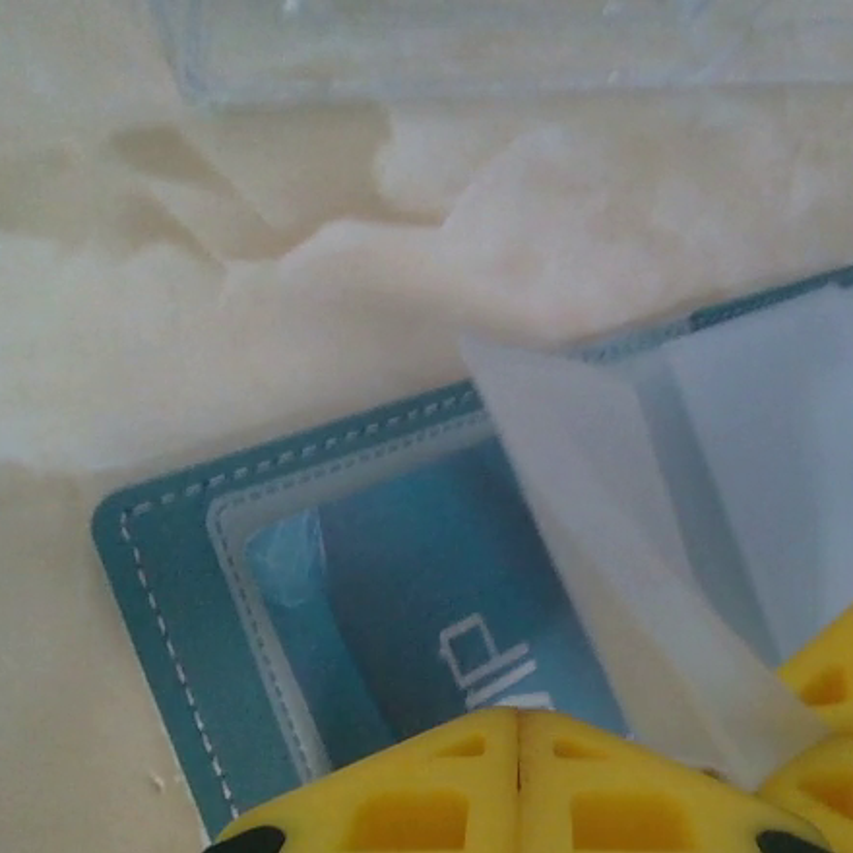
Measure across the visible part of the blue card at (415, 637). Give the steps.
Actual size ≈ 4.0 cm
Edge pixels: (300, 685), (557, 580)
Size in the image = √((557 - 300)² + (685 - 580)²) = 278 px
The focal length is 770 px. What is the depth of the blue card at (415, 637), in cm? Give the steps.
Distance = focal length × actual size / size in the image = 770 × 4.0 / 278 = 11.1 cm
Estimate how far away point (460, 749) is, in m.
0.082
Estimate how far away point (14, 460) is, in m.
0.088
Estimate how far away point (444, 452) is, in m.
0.112
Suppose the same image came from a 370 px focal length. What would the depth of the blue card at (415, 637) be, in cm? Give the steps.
Distance = focal length × actual size / size in the image = 370 × 4.0 / 278 = 5.3 cm
